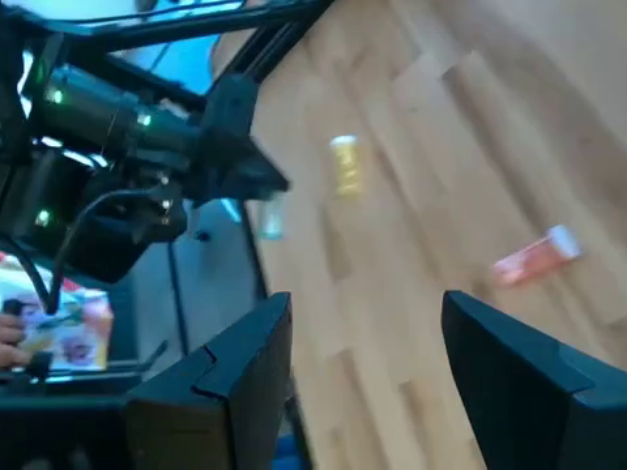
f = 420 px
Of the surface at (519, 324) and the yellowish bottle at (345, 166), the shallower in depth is the surface at (519, 324).
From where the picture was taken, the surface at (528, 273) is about 34 centimetres away.
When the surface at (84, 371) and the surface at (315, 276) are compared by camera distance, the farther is the surface at (84, 371).
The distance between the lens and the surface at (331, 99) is 54 centimetres.
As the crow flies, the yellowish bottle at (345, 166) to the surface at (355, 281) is 13 centimetres.
